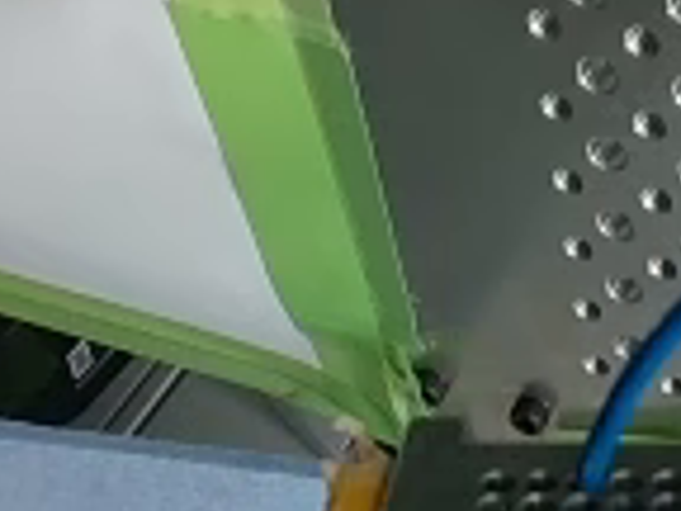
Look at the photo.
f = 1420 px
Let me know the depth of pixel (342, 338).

Approx. 39.2 cm

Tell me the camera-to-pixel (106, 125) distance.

Approx. 37.9 cm

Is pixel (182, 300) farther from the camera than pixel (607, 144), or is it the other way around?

Pixel (182, 300)

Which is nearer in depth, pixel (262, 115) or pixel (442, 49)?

Pixel (442, 49)

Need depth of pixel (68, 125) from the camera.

Approx. 38.9 cm

